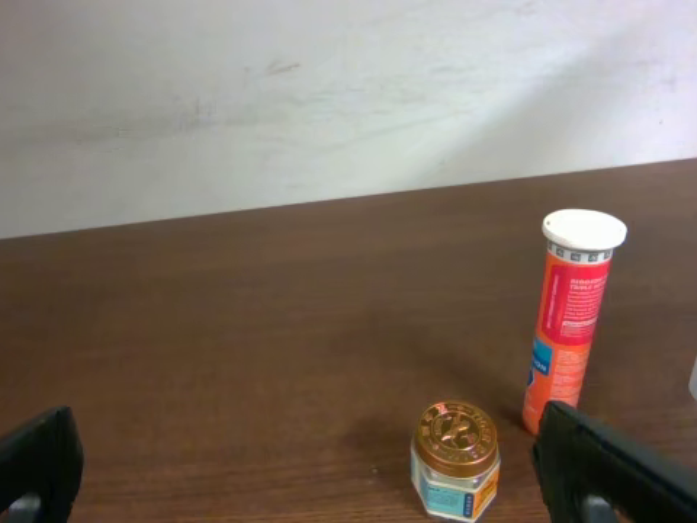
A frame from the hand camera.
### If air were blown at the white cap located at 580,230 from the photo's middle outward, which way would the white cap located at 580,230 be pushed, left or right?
right

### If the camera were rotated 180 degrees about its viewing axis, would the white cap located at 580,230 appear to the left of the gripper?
yes

